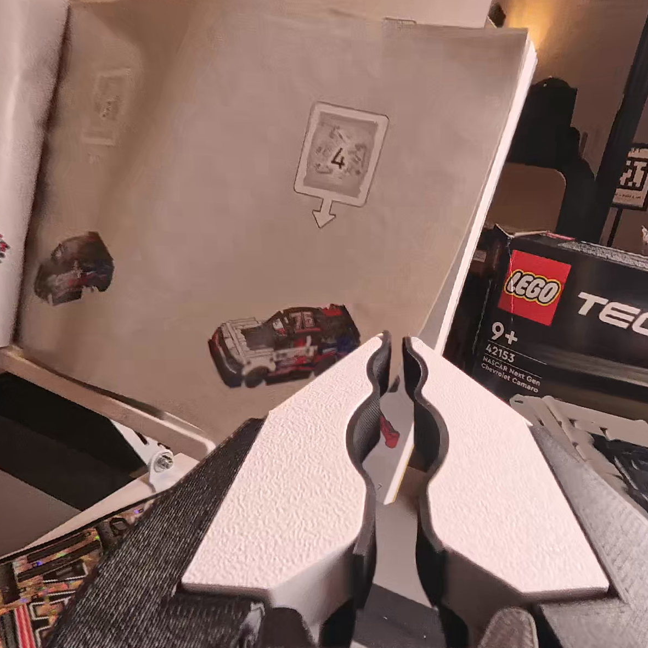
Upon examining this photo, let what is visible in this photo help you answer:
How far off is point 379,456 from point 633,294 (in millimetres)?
176

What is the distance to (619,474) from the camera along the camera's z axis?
0.242 m

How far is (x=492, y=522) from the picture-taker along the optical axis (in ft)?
0.216

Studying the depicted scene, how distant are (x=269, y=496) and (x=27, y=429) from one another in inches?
19.78

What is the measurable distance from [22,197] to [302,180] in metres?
0.170

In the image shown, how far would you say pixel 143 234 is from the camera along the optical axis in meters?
0.245

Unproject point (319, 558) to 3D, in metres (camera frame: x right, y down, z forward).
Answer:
(0.000, 0.036, 0.065)

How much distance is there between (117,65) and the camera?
267mm

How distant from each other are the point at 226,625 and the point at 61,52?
329mm

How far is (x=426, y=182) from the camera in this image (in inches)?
7.43

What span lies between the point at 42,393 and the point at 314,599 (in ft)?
1.885

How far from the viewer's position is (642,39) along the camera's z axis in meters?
0.856

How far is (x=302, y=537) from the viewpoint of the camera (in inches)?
2.70

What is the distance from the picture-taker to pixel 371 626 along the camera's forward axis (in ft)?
0.941

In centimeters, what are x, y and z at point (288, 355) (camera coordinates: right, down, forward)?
(-1.4, 1.7, 21.1)

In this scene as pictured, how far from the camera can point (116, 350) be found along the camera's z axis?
250 millimetres

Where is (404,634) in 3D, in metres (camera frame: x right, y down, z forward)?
(0.057, 0.220, 0.281)
